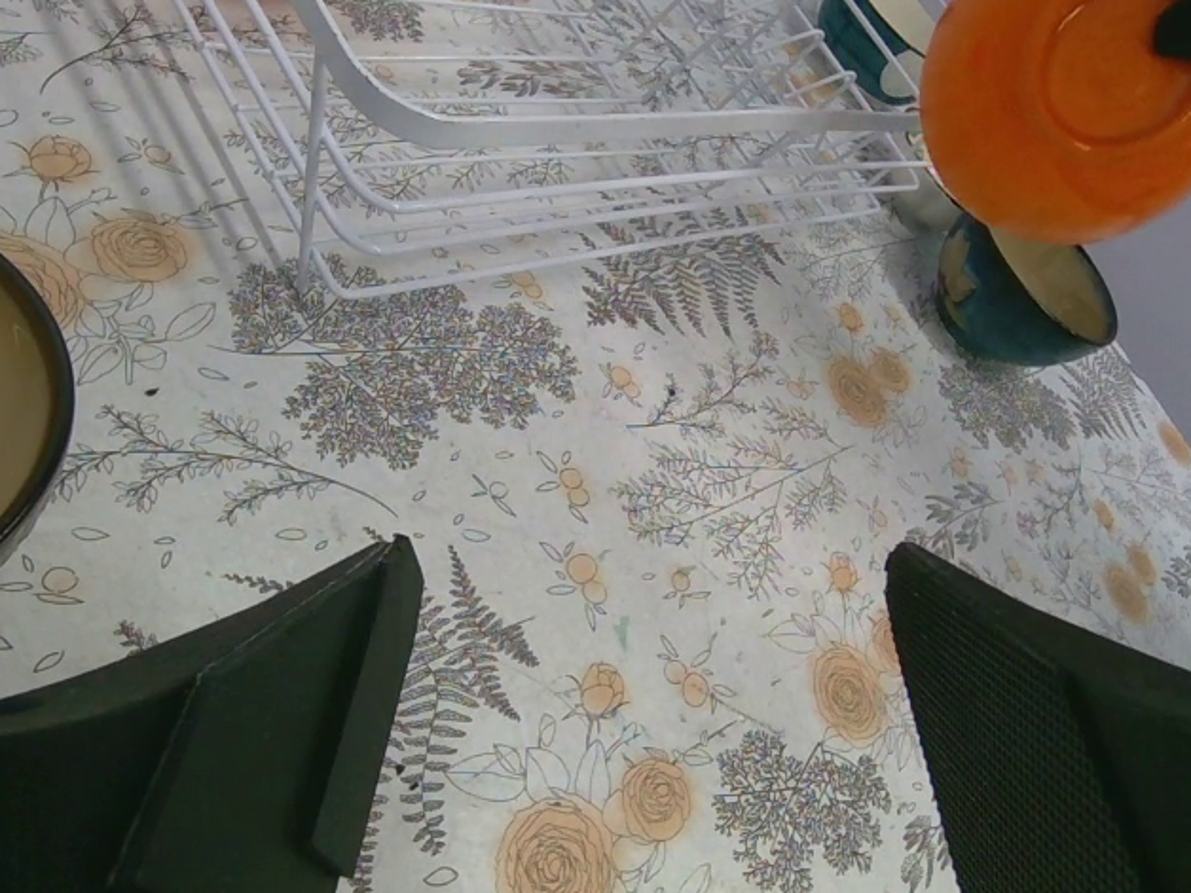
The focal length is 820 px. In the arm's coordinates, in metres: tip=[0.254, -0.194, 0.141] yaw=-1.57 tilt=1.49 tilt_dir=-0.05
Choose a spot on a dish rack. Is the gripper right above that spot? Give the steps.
Dish rack: at (568, 78)
Where the gripper would land: (421, 726)
Offset right in the picture ≈ 0.020 m
Offset up in the picture ≈ 0.345 m
Picture right, in the arm's axes = (cos(yaw), sin(yaw)) = (cos(-1.57), sin(-1.57)) = (0.001, -1.000)
Picture up, in the arm's axes = (-sin(yaw), cos(yaw)) = (1.000, 0.001)
Move = offset right · picture right + offset up · picture up = 0.020 · (0.001, -1.000) + 0.345 · (1.000, 0.001) = (0.345, -0.020) m
Target = tip + move = (0.254, -0.194) + (0.345, -0.020) = (0.599, -0.214) m
Length of the move = √(0.345² + (-0.020)²) = 0.346 m
Lined up (within 0.02 m)? 0.346 ≥ 0.02, so no
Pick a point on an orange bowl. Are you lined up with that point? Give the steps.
Orange bowl: at (1081, 127)
Where the gripper would land: (421, 726)
Offset right in the picture ≈ 0.138 m
Offset up in the picture ≈ 0.172 m
Picture right, in the arm's axes = (cos(yaw), sin(yaw)) = (cos(-1.57), sin(-1.57)) = (0.001, -1.000)
Picture up, in the arm's axes = (-sin(yaw), cos(yaw)) = (1.000, 0.001)
Move = offset right · picture right + offset up · picture up = 0.138 · (0.001, -1.000) + 0.172 · (1.000, 0.001) = (0.172, -0.138) m
Target = tip + move = (0.254, -0.194) + (0.172, -0.138) = (0.426, -0.332) m
Length of the move = √(0.172² + (-0.138)²) = 0.221 m
Lined up (within 0.02 m)? 0.221 ≥ 0.02, so no
